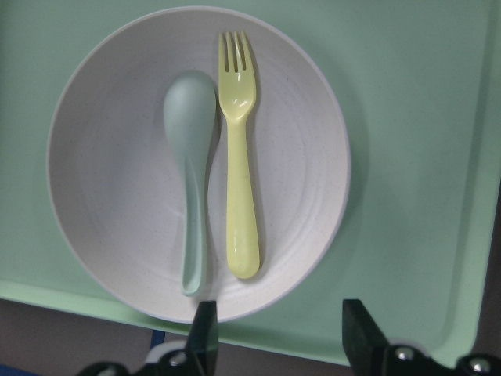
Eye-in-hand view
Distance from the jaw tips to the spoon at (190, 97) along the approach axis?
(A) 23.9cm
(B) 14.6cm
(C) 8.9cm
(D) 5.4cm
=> (C) 8.9cm
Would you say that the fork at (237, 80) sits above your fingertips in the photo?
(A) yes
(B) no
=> (A) yes
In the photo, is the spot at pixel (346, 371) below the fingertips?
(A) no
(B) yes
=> (B) yes
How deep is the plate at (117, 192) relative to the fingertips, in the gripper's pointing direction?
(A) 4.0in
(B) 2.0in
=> (A) 4.0in
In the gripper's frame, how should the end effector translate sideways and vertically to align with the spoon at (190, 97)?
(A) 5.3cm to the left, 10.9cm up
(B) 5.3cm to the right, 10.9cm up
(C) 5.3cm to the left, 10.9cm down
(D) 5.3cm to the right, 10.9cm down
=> (A) 5.3cm to the left, 10.9cm up
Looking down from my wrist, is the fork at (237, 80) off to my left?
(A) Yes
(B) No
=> (A) Yes
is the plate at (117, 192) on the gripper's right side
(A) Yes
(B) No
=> (B) No
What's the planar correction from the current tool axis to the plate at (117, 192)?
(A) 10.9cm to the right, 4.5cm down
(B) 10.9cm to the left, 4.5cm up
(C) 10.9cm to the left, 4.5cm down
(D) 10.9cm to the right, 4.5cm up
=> (B) 10.9cm to the left, 4.5cm up
